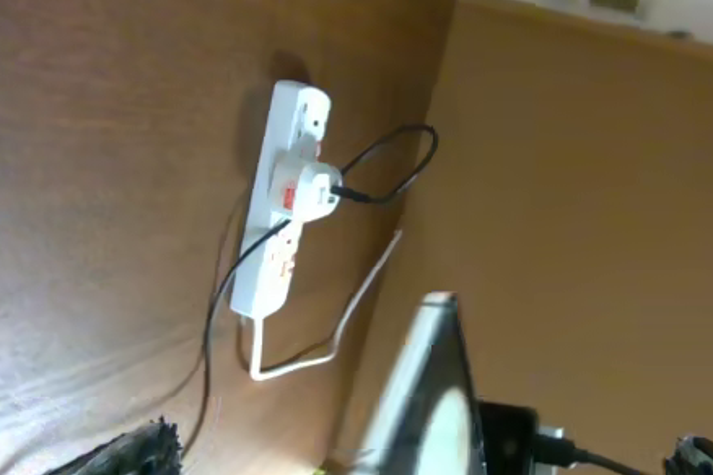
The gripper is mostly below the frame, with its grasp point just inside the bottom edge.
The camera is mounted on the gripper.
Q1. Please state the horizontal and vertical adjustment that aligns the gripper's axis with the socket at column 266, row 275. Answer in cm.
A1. left 14.6, down 13.3

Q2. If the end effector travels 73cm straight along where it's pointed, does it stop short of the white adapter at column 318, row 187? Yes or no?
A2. No

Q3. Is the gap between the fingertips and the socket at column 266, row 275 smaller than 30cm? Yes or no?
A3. No

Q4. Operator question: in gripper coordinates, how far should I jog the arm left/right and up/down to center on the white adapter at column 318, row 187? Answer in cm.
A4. left 9.2, down 5.3

